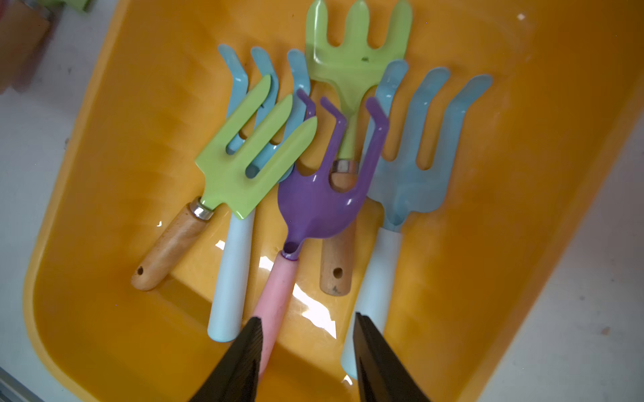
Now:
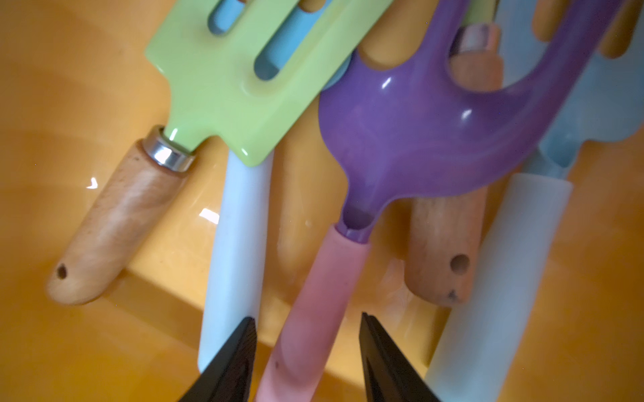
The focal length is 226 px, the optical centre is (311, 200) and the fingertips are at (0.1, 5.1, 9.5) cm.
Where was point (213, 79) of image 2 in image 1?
[226, 176]
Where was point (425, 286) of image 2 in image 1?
[323, 284]
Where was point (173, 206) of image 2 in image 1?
[200, 237]
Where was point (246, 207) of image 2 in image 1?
[237, 240]
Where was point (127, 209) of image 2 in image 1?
[178, 238]
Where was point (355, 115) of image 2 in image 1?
[293, 195]
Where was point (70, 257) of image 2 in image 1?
[145, 263]
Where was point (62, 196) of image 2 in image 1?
[144, 230]
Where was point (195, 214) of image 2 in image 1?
[212, 243]
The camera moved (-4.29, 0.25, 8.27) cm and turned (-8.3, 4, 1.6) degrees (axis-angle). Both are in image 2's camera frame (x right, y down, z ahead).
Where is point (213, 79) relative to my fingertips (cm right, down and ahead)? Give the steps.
Match in image 1: (226, 176)
Lens distortion: small, but non-square pixels can throw off triangulation
Estimated depth ≈ 8.2 cm
Right of the camera ≈ -3.6 cm
Down from the camera ≈ -4.1 cm
From the fingertips = (right, down, depth) - fingertips = (-3.6, -4.1, 8.2) - (0.1, 5.1, 9.5) = (-3.7, -9.2, -1.3) cm
Is that point where the fingertips would close? no
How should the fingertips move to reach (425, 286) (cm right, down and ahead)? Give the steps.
Match in image 1: (323, 284)
Lens distortion: small
Corrected for the turn = (323, 284) rotated by (8.3, -4, -1.6) degrees = (309, 248)
Parallax in x = 309 - 425 = -116 px
Pixels from centre = 309 - 311 = -2 px
Depth = (focal length * move right - pixels from centre * move ahead) / parallax = (226 * (-4.29) - (-2) * 8.27) / (-116) = (-969.54 - (-16.54)) / (-116) = -953 / (-116) = 8.2 cm
Right of the camera ≈ 4.2 cm
Down from the camera ≈ 2.9 cm
From the fingertips = (right, down, depth) - fingertips = (4.2, 2.9, 8.2) - (0.1, 5.1, 9.5) = (4.1, -2.2, -1.3) cm
Is that point where the fingertips would close? no
